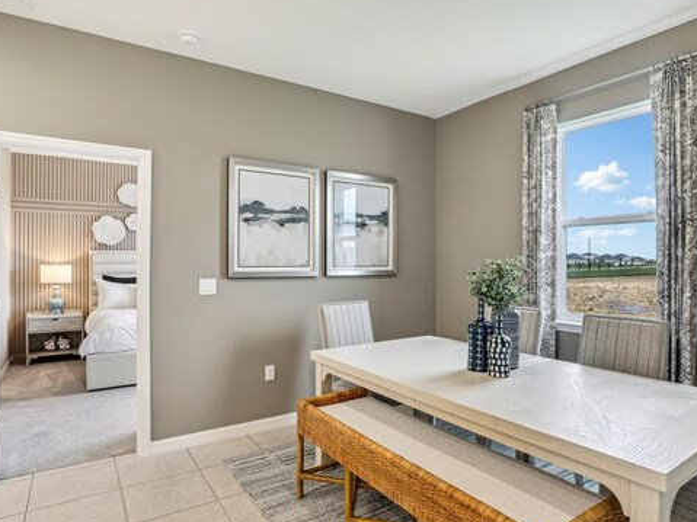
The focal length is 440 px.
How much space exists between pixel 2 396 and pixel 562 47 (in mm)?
5710

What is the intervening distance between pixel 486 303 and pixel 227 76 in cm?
257

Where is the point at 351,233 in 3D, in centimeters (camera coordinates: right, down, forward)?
(4, -24, 390)

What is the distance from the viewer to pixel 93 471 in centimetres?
281

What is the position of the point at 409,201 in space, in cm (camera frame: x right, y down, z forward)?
(61, -59, 428)

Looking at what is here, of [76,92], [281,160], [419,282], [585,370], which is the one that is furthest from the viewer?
[419,282]

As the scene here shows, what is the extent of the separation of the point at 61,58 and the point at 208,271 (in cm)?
158

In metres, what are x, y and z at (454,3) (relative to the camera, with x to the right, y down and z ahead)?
(0.61, -1.46, 2.45)

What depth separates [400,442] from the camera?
1.87m

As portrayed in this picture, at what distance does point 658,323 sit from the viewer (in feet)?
7.15

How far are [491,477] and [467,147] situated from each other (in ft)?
10.4

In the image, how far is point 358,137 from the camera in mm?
3957

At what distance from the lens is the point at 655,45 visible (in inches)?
105

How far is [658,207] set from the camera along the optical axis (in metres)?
2.56

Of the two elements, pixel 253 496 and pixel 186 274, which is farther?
pixel 186 274

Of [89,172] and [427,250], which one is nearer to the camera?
[427,250]

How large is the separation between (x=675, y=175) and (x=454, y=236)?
6.41 feet

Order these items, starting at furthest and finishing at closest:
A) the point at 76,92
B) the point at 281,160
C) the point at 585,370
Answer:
the point at 281,160, the point at 76,92, the point at 585,370

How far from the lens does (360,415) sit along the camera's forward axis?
7.30 feet

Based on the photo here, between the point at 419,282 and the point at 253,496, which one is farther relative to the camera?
the point at 419,282

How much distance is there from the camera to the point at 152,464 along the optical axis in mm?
2897

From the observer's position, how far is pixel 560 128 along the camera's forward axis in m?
3.29

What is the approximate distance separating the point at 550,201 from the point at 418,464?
236cm
